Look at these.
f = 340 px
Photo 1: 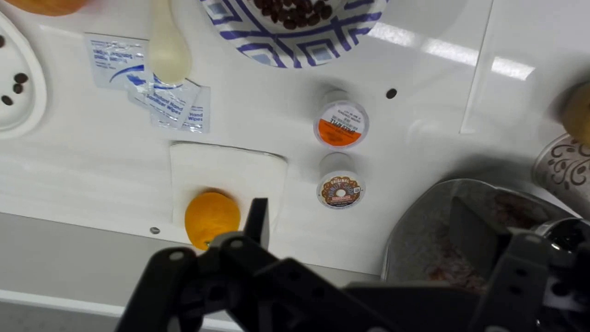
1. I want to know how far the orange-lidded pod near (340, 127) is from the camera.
~30.3 cm.
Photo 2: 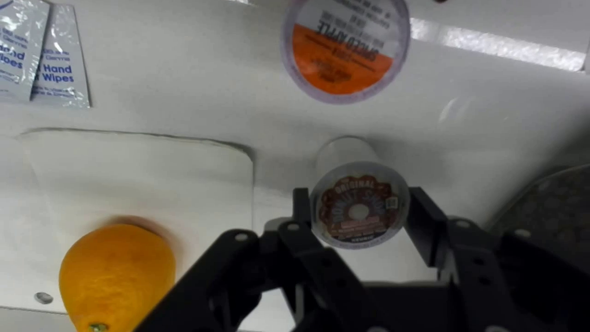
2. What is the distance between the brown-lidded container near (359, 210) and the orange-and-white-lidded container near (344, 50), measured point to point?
~7.1 cm.
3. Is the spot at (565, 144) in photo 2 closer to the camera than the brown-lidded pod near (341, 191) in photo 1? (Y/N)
Y.
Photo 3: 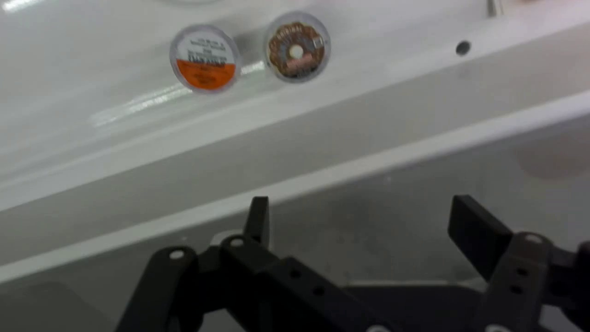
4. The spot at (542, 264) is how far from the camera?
~9.5 cm.
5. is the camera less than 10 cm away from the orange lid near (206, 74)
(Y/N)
N.
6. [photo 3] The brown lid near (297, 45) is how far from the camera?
~23.7 cm.
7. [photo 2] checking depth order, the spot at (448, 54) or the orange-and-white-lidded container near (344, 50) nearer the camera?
The orange-and-white-lidded container near (344, 50).
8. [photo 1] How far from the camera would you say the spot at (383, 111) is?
~34.3 cm.
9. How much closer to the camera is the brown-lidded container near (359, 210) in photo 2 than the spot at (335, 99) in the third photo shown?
15.6 cm.
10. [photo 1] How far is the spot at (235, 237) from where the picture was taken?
~11.7 cm.
